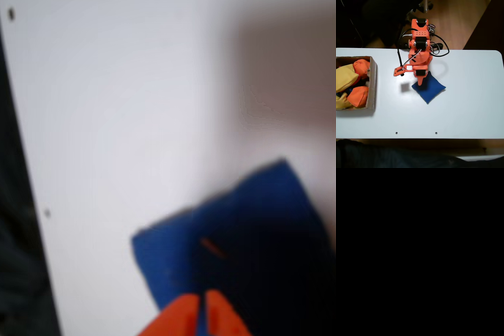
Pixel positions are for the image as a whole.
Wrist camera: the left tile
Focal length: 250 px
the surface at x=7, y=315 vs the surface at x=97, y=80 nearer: The surface at x=97, y=80
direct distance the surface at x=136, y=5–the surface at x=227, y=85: 5.0 centimeters
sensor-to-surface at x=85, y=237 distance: 20.0 centimeters
